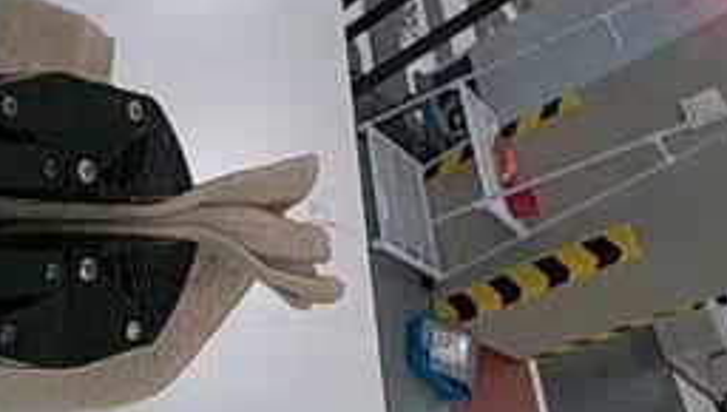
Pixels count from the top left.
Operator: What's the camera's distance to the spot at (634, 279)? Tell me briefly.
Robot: Somewhere near 7.3 feet.
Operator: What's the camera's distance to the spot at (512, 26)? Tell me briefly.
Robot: Somewhere near 8.8 feet.
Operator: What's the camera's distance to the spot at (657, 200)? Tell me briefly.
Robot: Somewhere near 6.5 feet.
